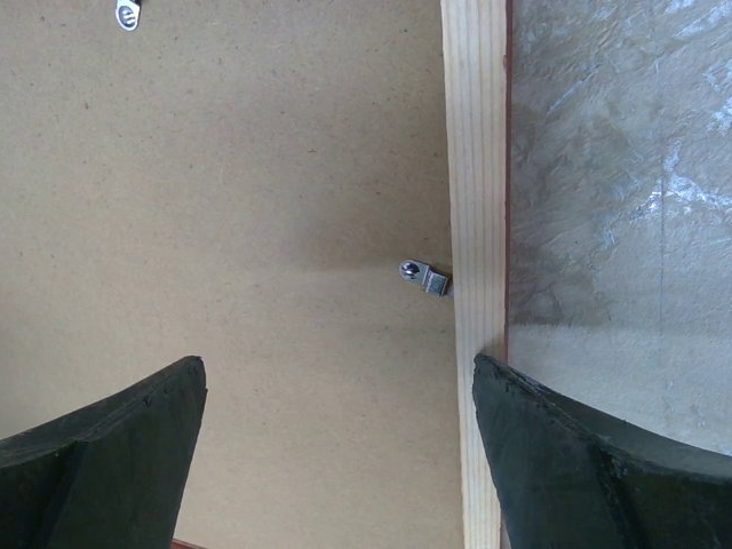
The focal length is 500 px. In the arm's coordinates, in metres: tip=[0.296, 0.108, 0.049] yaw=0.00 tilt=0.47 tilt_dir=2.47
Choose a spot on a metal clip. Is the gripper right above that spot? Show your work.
Metal clip: at (418, 271)
Where the gripper would land: (374, 309)
Error right in the image ≈ 0.015 m
Error up in the image ≈ 0.019 m
Image right, in the arm's axes = (cos(yaw), sin(yaw)) = (cos(0.00), sin(0.00)) = (1.000, 0.000)
Image up, in the arm's axes = (-sin(yaw), cos(yaw)) = (0.000, 1.000)
Move = error right × image right + error up × image up = 0.015 × (1.000, 0.000) + 0.019 × (0.000, 1.000) = (0.015, 0.019) m
New position = tip + move = (0.296, 0.108) + (0.015, 0.019) = (0.311, 0.127) m
Distance to move = √(0.015² + 0.019²) = 0.024 m
Lined up (within 0.02 m)? 0.024 ≥ 0.02, so no
